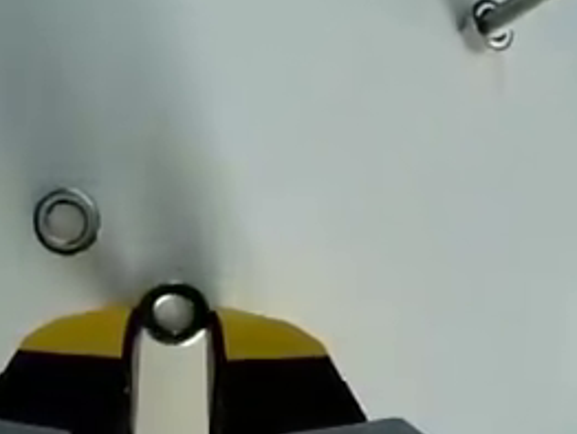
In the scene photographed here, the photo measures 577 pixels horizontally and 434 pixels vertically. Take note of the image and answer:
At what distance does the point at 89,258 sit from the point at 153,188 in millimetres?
27

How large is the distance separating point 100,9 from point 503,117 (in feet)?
0.465

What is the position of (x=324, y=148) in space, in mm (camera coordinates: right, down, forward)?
(11, -20, 137)

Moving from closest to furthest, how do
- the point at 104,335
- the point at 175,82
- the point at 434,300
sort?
the point at 104,335, the point at 175,82, the point at 434,300

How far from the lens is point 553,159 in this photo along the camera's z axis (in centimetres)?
16.2

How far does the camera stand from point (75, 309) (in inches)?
4.76

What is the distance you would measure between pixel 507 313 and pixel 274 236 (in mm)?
95

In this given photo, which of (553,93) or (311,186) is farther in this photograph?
(553,93)

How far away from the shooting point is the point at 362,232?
5.56 inches

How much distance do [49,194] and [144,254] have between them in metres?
0.031

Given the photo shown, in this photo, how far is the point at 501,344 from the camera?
0.158 metres

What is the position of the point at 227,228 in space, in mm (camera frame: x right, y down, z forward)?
(-17, 3, 131)

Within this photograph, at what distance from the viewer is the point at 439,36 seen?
0.148 m

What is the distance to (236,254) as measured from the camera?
13.2 centimetres

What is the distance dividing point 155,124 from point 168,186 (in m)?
0.018

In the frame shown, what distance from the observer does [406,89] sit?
0.144 meters

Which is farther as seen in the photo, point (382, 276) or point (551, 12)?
point (551, 12)

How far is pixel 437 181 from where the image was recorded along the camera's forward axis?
5.82 inches

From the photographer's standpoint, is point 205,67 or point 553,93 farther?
point 553,93

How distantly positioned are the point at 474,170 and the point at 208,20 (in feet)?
0.331

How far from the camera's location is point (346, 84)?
5.47 inches

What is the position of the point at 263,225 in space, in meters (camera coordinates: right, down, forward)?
(-0.007, 0.002, 0.133)

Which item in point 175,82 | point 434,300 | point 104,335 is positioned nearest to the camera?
point 104,335
